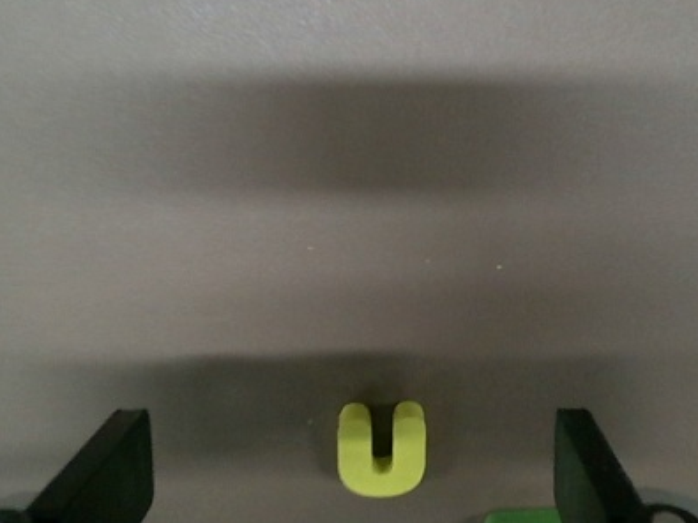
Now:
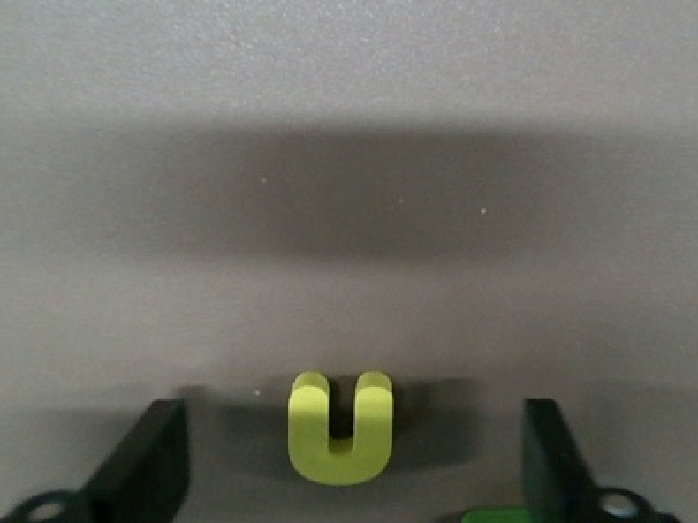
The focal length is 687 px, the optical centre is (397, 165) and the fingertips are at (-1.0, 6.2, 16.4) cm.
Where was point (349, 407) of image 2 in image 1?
[388, 430]
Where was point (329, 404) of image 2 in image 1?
[371, 430]
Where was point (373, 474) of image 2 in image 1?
[411, 486]
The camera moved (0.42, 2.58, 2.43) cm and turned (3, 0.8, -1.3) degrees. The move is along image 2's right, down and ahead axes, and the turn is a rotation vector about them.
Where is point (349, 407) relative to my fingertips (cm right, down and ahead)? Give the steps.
Same point in image 1: (388, 430)
Lens distortion: small
With the camera's turn undone = (388, 430) rotated by (-3, -0.8, 1.3) degrees = (372, 472)
Shift in y = 472 − 407 = 65 px
Pixels from centre = 472 − 165 = 307 px
Depth = (focal length × move down − pixels from centre × move ahead) / shift = (687 × 2.58 − 307 × 2.43) / 65 = (1772.46 − 746.01) / 65 = 1026.45 / 65 = 15.8 cm
Right of the camera = (x − centre x) × depth / focal length = (349 − 397) × 15.8 / 687 = -1.1 cm
Down from the camera = (y − centre y) × depth / focal length = (407 − 165) × 15.8 / 687 = 5.6 cm
Offset = (right, down, depth) − fingertips = (-1.1, 5.6, 15.8) − (-1.0, 6.2, 16.4) = (-0.1, -0.6, -0.6) cm
Between the fingers? yes
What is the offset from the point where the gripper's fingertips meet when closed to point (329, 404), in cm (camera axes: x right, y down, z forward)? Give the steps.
Same point in image 1: (371, 430)
Lens distortion: small
With the camera's turn undone = (371, 430) rotated by (-3, -0.8, 1.3) degrees = (354, 472)
Shift in y = 472 − 404 = 68 px
Pixels from centre = 472 − 165 = 307 px
Depth = (focal length × move down − pixels from centre × move ahead) / shift = (687 × 2.58 − 307 × 2.43) / 68 = (1772.46 − 746.01) / 68 = 1026.45 / 68 = 15.1 cm
Right of the camera = (x − centre x) × depth / focal length = (329 − 397) × 15.1 / 687 = -1.5 cm
Down from the camera = (y − centre y) × depth / focal length = (404 − 165) × 15.1 / 687 = 5.3 cm
Offset = (right, down, depth) − fingertips = (-1.5, 5.3, 15.1) − (-1.0, 6.2, 16.4) = (-0.5, -0.9, -1.3) cm
Between the fingers? maybe
